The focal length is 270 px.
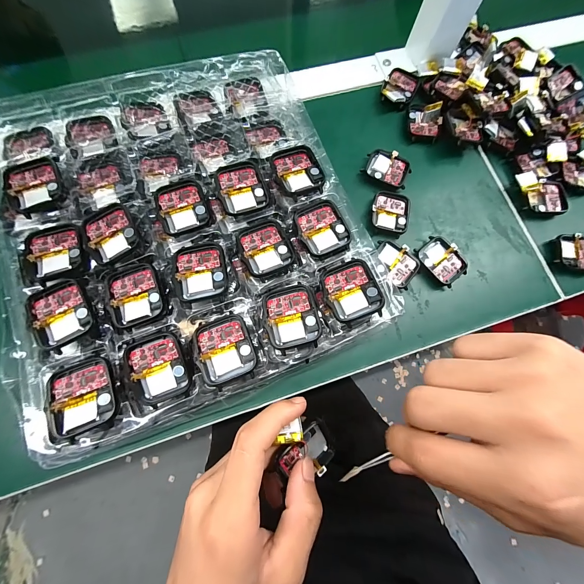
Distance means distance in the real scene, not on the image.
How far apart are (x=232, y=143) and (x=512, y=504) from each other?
28.9 cm

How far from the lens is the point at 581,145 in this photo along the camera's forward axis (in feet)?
0.982

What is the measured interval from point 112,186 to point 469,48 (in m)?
0.425

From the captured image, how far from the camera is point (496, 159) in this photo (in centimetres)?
30.3

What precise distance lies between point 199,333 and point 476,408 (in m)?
0.164

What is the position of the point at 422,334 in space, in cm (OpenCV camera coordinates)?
(12.4, 4.0, 25.8)

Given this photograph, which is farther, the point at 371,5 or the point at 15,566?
the point at 15,566

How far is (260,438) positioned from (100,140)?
0.276 meters

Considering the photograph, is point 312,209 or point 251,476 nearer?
point 251,476

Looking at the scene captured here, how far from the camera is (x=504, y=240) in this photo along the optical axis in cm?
28.1

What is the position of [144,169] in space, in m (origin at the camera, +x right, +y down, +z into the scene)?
(-0.124, -0.103, 0.229)

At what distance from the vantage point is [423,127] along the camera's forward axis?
300mm

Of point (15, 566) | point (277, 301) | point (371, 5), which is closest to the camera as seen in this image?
point (277, 301)

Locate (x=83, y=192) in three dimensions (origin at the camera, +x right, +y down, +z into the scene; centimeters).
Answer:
(-17.1, -8.2, 22.3)

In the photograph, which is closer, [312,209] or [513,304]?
[312,209]

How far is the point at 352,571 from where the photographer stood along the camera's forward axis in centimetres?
28.9

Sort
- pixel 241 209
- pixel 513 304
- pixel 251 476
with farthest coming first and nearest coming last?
pixel 513 304, pixel 241 209, pixel 251 476

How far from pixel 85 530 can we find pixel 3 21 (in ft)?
4.558

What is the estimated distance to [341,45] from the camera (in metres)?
0.644

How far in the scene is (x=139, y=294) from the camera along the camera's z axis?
201 mm

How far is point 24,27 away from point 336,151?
1.026 meters

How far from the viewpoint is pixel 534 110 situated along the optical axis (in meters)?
0.280

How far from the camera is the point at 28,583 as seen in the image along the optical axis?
0.734 meters
